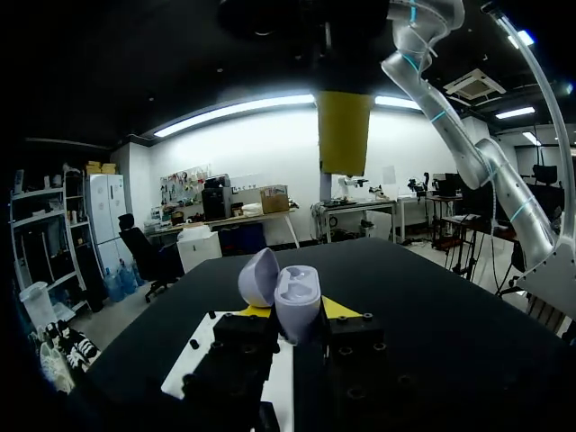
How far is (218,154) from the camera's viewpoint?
2.890 meters

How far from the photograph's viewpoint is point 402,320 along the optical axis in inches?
8.94

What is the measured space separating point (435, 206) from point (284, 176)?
241.1 centimetres

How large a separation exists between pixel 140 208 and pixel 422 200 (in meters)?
4.865

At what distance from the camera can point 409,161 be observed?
2.896m

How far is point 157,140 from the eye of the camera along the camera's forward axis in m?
2.762

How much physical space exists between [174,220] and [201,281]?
3.137 metres

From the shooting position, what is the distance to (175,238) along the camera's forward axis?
2.912 metres

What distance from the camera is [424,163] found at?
114.09 inches

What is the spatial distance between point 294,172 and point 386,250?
2616 mm

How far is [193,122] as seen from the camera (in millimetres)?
2462

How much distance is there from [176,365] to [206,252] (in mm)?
2052

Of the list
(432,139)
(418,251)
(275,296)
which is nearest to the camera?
(275,296)

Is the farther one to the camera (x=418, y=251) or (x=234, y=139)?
(x=234, y=139)

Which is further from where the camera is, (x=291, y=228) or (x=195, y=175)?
(x=195, y=175)

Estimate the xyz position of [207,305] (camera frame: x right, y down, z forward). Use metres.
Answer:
(-0.194, 0.163, 0.335)

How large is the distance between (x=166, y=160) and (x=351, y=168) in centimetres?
405.9

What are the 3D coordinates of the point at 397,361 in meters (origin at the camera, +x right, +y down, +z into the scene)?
(0.112, 0.157, 0.159)

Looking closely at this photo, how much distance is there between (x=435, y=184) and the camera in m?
2.503

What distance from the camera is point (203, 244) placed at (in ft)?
6.405

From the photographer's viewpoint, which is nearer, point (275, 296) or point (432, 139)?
point (275, 296)

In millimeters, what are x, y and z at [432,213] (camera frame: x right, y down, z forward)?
(2518, -250, 3017)

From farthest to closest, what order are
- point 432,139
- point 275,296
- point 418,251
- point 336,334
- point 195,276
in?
point 432,139
point 418,251
point 195,276
point 275,296
point 336,334
